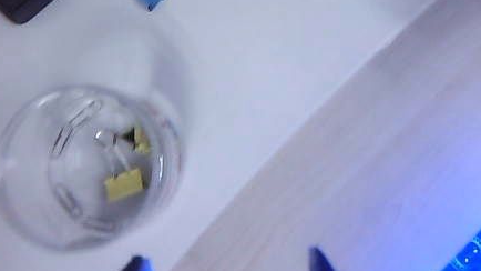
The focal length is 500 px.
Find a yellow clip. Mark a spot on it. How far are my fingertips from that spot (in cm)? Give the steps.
Where the fingertips would meet: at (229, 267), depth ≈ 9.5 cm
Yellow clip: at (122, 186), depth ≈ 34.7 cm
Ahead = object depth − fingertip depth = 34.7 − 9.5 = 25.2 cm
Right of the fingertips ≈ -9.8 cm
Down from the fingertips ≈ 4.5 cm
Total distance = √(ahead² + right² + down²) = √(25.2² + (-9.8)² + 4.5²) = 27.4 cm
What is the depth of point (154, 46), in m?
0.37
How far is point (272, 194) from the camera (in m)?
0.41
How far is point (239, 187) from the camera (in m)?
0.36
